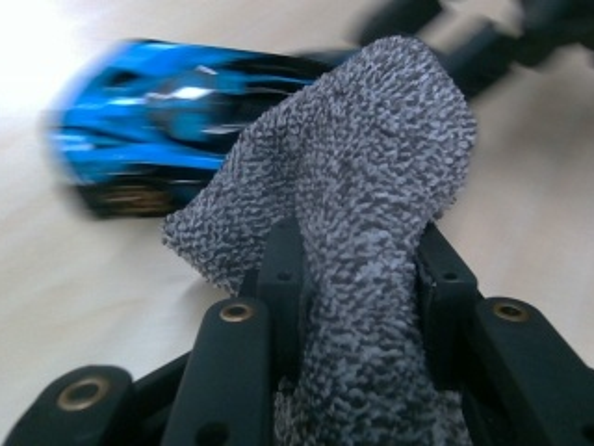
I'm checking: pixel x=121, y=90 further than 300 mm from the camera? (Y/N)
N.

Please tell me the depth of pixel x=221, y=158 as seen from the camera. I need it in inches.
It's 5.4 in away.

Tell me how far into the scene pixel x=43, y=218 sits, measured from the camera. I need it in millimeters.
144 mm or so.

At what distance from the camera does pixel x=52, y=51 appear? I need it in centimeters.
Roughly 18.4 cm from the viewpoint.

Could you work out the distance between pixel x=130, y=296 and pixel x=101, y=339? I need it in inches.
approx 0.6 in

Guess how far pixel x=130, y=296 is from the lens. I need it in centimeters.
13.5 cm.

